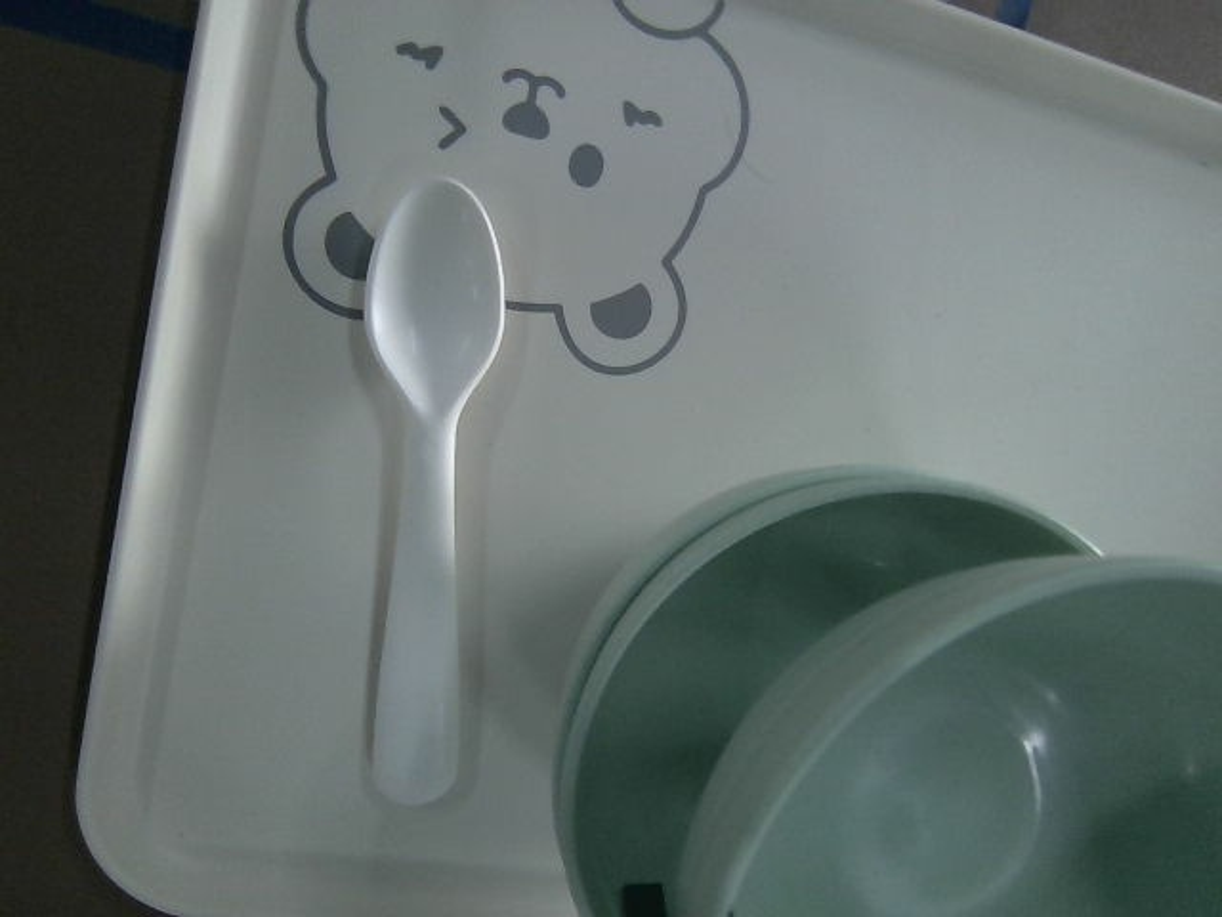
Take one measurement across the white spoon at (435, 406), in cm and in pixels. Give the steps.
Real size ~ 16.0 cm
Edge pixels: (435, 180), (435, 799)
Size in the image = 799 - 180 = 619 px
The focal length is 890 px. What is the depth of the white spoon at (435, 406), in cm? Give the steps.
Depth = focal length * real size / size in the image = 890 * 16.0 / 619 = 23.0 cm
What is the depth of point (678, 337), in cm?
23.8
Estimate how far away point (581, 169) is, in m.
0.23
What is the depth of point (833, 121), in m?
0.24
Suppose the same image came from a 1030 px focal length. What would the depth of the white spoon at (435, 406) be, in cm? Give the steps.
Depth = focal length * real size / size in the image = 1030 * 16.0 / 619 = 26.6 cm
